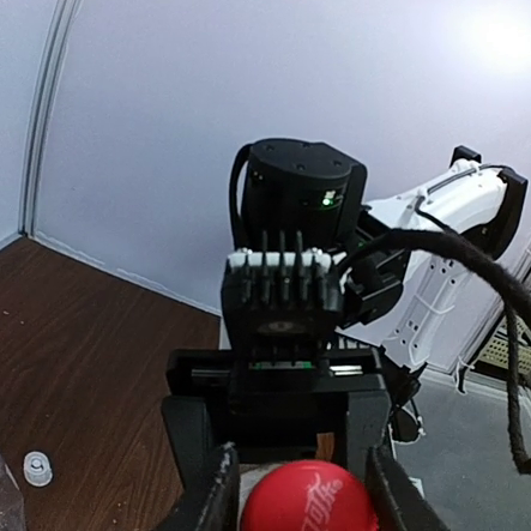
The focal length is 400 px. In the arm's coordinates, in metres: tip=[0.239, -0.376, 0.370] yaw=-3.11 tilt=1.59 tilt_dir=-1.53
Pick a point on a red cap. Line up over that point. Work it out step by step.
Red cap: pixel (305, 495)
Where the gripper would land: below the picture
Offset right in the picture ~ -0.002 m
Offset up in the picture ~ -0.015 m (measured in the arm's xy plane; from this camera angle, the point appears above the landing spot)
Picture right, in the arm's axes = (cos(yaw), sin(yaw)) = (cos(-3.11), sin(-3.11)) = (-1.000, -0.032)
Picture up, in the arm's axes = (-sin(yaw), cos(yaw)) = (0.032, -1.000)
Move = offset right * picture right + offset up * picture up = -0.002 * (-1.000, -0.032) + (-0.015) * (0.032, -1.000) = (0.002, 0.015) m
New position = tip + move = (0.239, -0.376) + (0.002, 0.015) = (0.241, -0.361) m
Distance to move = sqrt(0.002**2 + 0.015**2) = 0.015 m
Lined up already (within 0.02 m)? 0.015 < 0.02, so yes
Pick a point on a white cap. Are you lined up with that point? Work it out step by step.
White cap: pixel (38, 474)
Where the gripper would land: below the picture
Offset right in the picture ~ -0.179 m
Offset up in the picture ~ 0.140 m
Picture right, in the arm's axes = (cos(yaw), sin(yaw)) = (cos(-3.11), sin(-3.11)) = (-1.000, -0.032)
Picture up, in the arm's axes = (-sin(yaw), cos(yaw)) = (0.032, -1.000)
Move = offset right * picture right + offset up * picture up = -0.179 * (-1.000, -0.032) + 0.140 * (0.032, -1.000) = (0.183, -0.134) m
New position = tip + move = (0.239, -0.376) + (0.183, -0.134) = (0.422, -0.510) m
Distance to move = sqrt(0.183**2 + (-0.134)**2) = 0.227 m
Lined up (within 0.02 m)? 0.227 >= 0.02, so no
